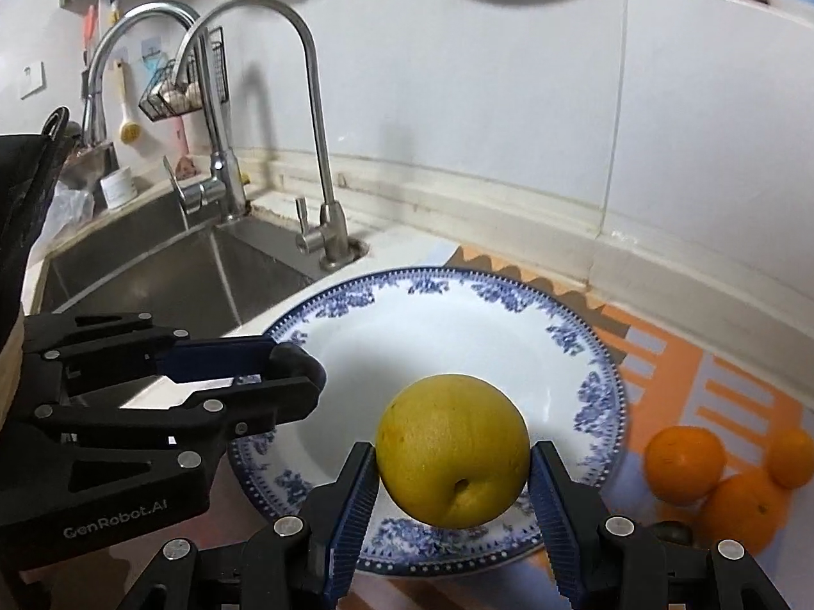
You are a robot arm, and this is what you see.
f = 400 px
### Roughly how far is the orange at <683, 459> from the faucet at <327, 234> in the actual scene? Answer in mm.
326

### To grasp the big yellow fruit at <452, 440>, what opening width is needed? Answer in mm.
44

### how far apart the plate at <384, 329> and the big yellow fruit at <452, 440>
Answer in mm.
159

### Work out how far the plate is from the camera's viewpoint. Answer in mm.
252

